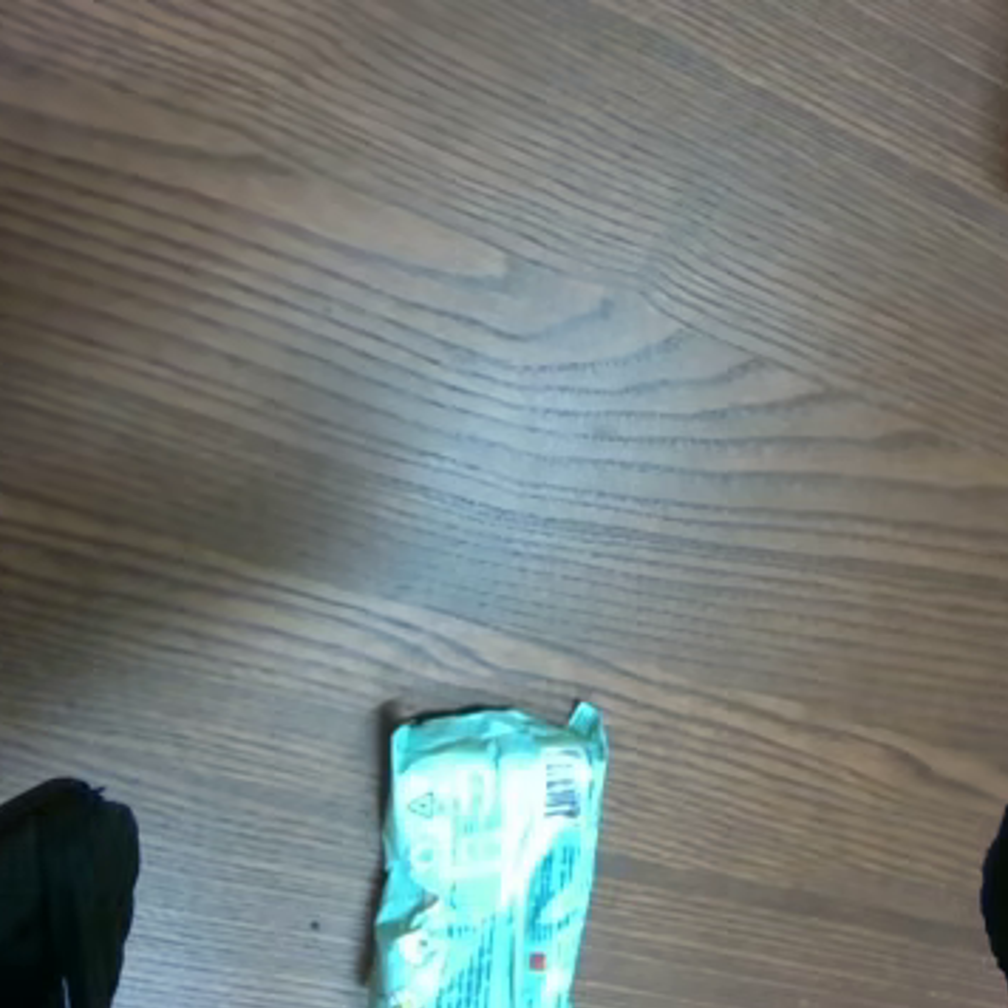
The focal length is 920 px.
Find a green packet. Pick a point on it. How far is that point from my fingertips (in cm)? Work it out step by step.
Where the fingertips would meet: pixel (540, 838), depth ≈ 9.5 cm
Green packet: pixel (494, 768), depth ≈ 30.4 cm
Forward = object depth − fingertip depth = 30.4 − 9.5 = 20.9 cm
Right of the fingertips ≈ -1.7 cm
Down from the fingertips ≈ 5.1 cm
Total distance = √(forward² + right² + down²) = √(20.9² + (-1.7)² + 5.1²) = 21.6 cm
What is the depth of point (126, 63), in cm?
26.9
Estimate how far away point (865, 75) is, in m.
0.335
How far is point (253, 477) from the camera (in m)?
0.293
